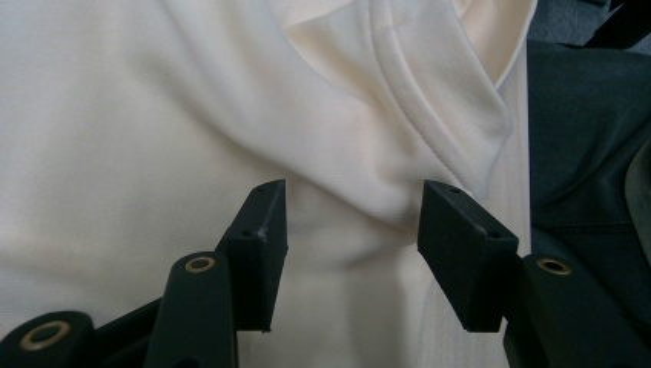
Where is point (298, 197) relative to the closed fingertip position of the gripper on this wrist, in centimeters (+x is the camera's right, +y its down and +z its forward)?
(-2.0, -0.3, 1.0)

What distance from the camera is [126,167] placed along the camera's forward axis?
0.367ft

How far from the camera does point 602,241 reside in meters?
0.284

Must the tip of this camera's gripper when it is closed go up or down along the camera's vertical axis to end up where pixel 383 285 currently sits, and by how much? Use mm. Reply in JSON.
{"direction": "down", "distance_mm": 29}

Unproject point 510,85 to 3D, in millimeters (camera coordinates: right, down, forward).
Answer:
(84, -45, 151)

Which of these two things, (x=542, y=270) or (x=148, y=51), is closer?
(x=542, y=270)

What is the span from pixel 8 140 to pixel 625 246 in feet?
1.294

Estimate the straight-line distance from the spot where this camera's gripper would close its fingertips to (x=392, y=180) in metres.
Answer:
0.020

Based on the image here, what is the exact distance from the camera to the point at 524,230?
13.4cm

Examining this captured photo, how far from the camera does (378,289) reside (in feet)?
0.403

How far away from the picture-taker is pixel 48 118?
0.402 feet

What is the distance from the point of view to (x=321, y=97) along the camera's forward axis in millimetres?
125

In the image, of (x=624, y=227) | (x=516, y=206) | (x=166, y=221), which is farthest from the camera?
(x=624, y=227)

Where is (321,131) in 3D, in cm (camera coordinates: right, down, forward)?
(-0.1, -1.9, 12.0)

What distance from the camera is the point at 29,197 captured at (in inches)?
4.64

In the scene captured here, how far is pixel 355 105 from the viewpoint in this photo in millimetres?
130

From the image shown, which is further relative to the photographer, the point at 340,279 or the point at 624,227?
the point at 624,227

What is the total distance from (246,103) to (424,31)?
0.079m

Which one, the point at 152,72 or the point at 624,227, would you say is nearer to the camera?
the point at 152,72

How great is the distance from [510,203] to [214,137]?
4.69 inches

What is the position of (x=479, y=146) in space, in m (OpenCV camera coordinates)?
(0.060, -0.015, 0.129)

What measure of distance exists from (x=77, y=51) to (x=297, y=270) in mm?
120

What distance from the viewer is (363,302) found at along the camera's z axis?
13.3cm

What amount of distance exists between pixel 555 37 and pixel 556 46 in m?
0.742

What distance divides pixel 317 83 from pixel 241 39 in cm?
3.3

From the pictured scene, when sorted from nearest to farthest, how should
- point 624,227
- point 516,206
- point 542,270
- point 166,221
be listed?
point 542,270
point 166,221
point 516,206
point 624,227

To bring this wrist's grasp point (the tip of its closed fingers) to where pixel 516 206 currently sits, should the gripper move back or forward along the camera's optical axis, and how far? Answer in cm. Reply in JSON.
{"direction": "forward", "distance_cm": 2.5}
